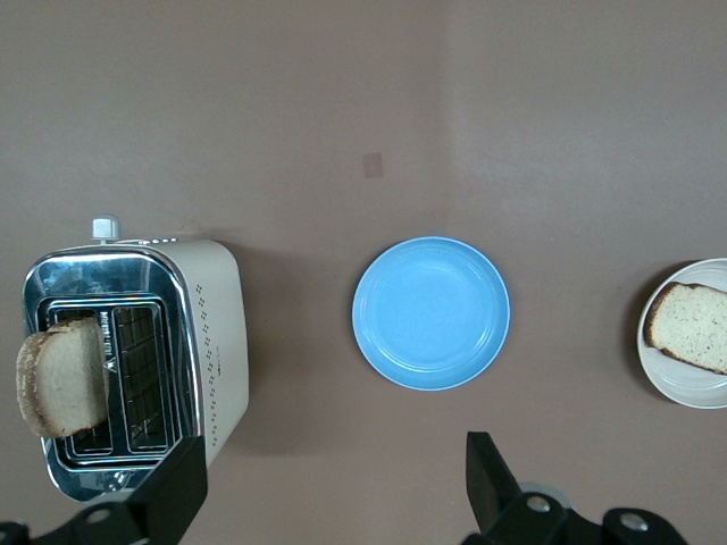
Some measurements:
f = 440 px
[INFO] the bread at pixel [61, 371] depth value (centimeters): 37.9
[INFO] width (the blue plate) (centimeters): 20.0
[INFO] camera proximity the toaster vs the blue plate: toaster
